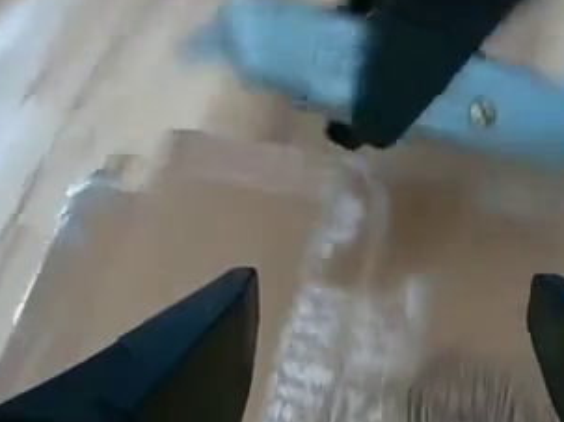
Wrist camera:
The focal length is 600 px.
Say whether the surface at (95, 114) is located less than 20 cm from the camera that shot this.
No.
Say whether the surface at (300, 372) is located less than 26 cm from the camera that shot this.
No.
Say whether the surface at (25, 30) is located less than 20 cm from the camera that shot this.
No.
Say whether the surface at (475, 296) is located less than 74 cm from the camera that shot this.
Yes.
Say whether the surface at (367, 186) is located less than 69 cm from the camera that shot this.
Yes.
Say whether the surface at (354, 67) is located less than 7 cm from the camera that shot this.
No.
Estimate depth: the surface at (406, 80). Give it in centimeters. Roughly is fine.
17
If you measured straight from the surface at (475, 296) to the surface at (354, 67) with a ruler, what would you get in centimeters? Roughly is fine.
20
